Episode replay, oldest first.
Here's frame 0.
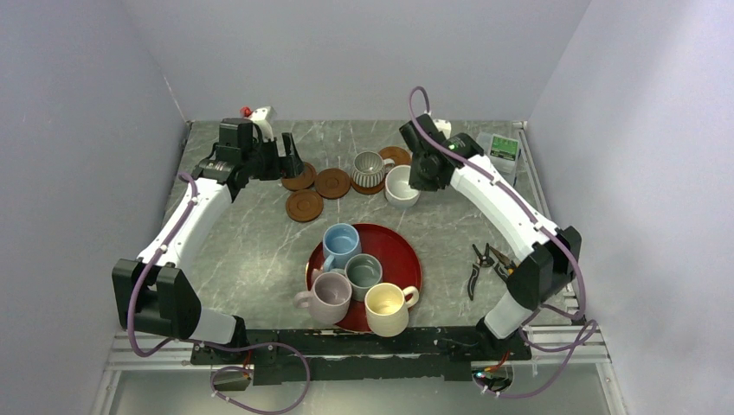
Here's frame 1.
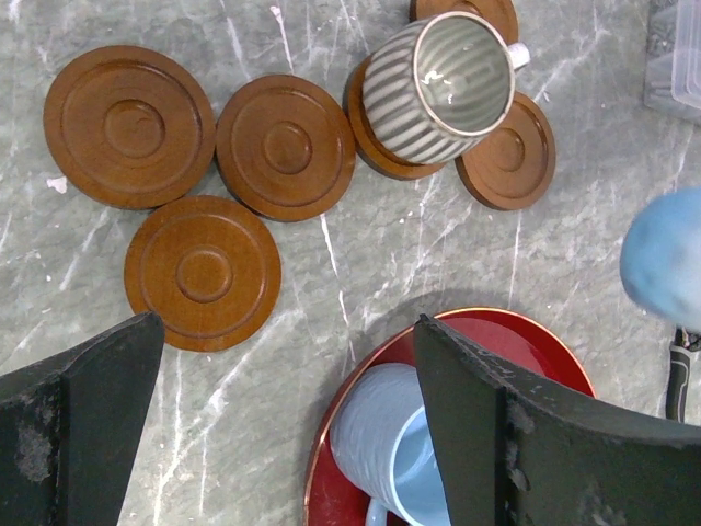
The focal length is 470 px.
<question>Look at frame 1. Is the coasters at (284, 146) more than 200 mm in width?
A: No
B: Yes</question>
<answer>A</answer>
